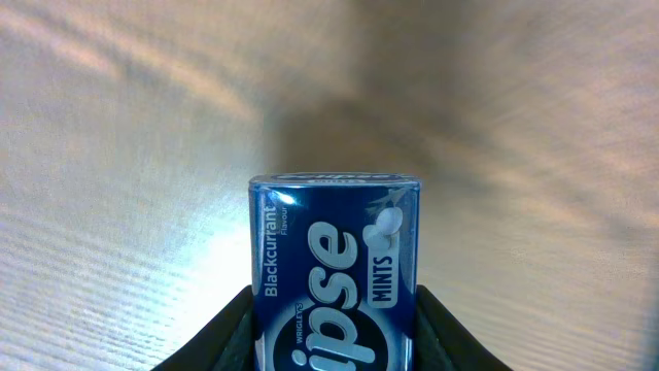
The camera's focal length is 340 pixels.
Give an estimate of the distance between point <323, 38> and point <595, 77>. (Unit: cm) Number only.
Answer:
12.2
Give an estimate of the distance between point <358, 54> and point <492, 337>. (Unit: cm) Number only.
Answer:
14.2
Give an estimate of the distance between point <87, 132> and point <2, 270>. (Unit: cm) Number only.
Answer:
6.9
Find out if point <323, 38> is farther than 26cm from the camera
Return a boolean.
Answer:
false
What depth would a depth sensor at the camera report for point <595, 77> in cm? Number only.
Answer:
14.8
